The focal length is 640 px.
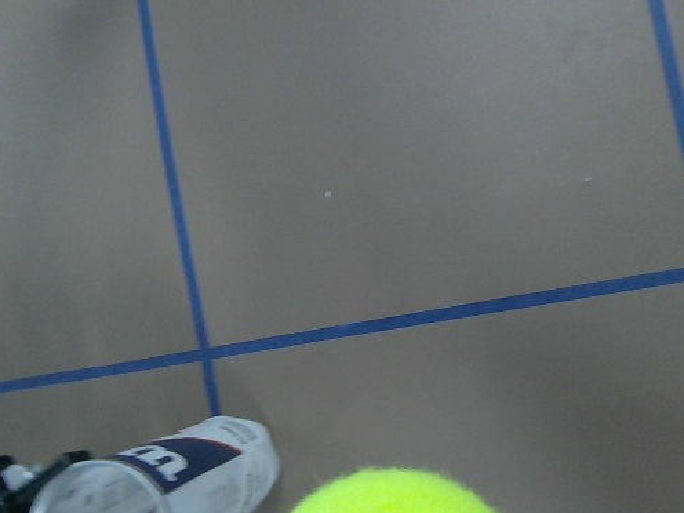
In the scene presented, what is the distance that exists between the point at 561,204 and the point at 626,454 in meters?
0.185

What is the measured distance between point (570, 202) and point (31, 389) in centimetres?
49.5

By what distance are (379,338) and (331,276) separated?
2.49 inches

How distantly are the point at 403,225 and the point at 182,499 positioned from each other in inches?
10.06

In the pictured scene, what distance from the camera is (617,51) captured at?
0.468 m

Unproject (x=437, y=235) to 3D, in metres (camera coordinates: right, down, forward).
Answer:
(0.074, -0.016, 0.493)

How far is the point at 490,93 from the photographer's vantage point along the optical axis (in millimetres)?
489

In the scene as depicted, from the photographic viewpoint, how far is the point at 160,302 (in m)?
0.551

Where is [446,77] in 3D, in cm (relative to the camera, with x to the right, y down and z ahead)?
(8.1, -13.8, 49.7)

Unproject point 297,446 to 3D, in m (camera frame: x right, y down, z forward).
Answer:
(-0.036, 0.154, 0.514)

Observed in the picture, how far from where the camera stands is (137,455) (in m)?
0.374

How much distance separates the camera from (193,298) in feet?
1.782

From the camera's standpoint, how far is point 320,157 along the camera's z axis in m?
0.520

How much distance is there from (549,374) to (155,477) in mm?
284

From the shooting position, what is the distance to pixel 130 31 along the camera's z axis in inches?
22.42

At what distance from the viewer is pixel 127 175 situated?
0.564 m

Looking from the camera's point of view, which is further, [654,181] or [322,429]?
[322,429]

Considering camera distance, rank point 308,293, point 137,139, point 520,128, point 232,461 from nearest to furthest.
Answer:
point 232,461 → point 520,128 → point 308,293 → point 137,139

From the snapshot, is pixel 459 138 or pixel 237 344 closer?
pixel 459 138

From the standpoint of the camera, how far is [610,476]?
454 mm

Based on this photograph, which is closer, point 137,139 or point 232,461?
point 232,461

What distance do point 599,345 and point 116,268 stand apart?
403 millimetres

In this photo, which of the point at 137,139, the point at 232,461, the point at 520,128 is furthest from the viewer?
the point at 137,139
